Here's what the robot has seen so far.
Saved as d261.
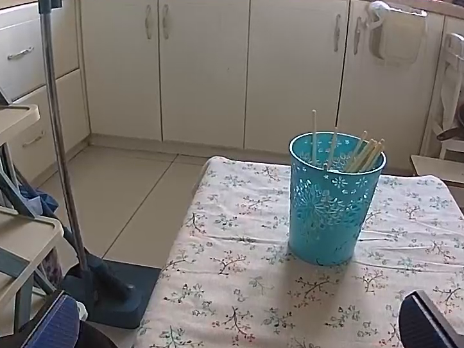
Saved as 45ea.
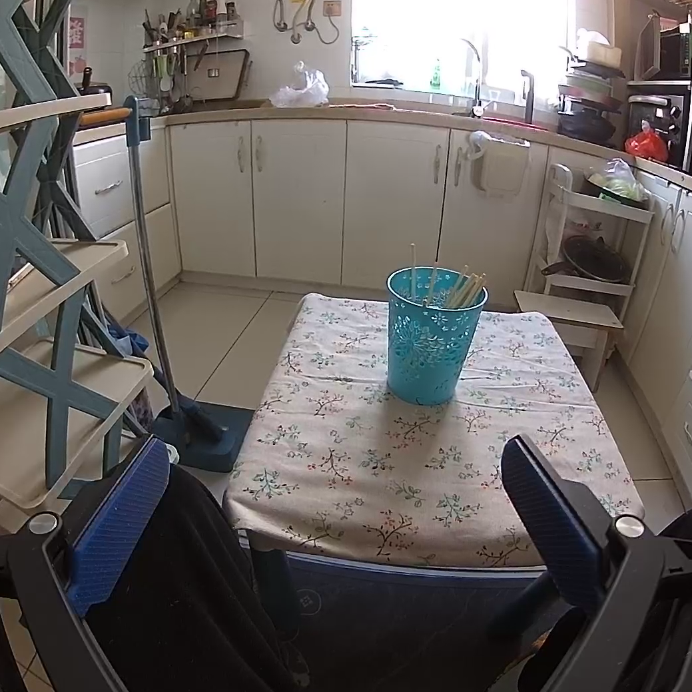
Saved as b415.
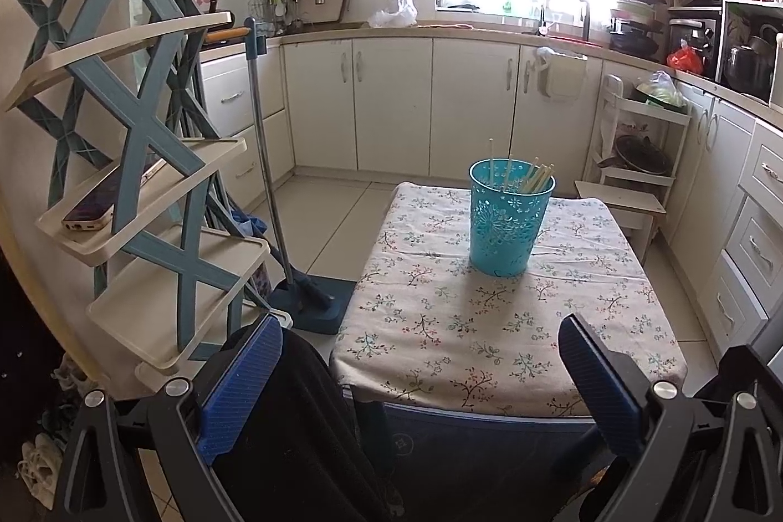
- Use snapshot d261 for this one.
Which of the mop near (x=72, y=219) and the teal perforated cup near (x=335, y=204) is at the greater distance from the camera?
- the mop
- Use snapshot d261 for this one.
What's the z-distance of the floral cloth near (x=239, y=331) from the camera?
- 439 mm
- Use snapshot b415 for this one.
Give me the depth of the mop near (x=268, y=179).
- 684 mm
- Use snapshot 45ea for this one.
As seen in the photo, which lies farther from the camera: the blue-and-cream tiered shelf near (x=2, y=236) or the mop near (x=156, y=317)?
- the mop
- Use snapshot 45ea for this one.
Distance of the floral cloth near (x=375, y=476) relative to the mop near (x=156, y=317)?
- 516 mm
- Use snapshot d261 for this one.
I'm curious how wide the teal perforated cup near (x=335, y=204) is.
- 113 mm
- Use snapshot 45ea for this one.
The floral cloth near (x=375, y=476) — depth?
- 438 mm
